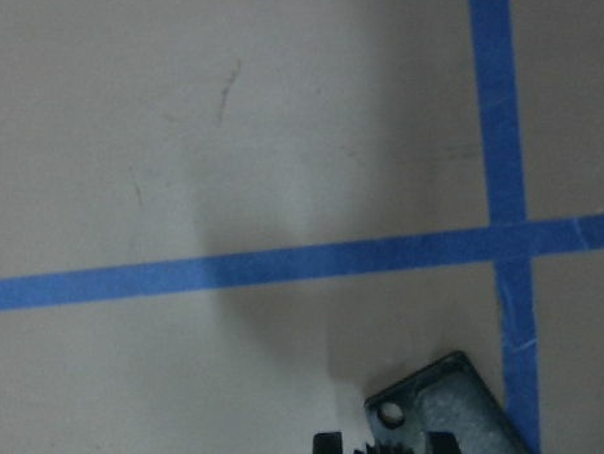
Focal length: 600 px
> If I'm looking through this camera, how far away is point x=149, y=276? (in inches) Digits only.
7.0
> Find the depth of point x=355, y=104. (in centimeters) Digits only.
16.1
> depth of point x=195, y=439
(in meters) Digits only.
0.188
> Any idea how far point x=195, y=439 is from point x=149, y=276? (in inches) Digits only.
2.1
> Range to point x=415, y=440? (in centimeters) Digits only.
17.3
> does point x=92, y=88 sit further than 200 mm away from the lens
No
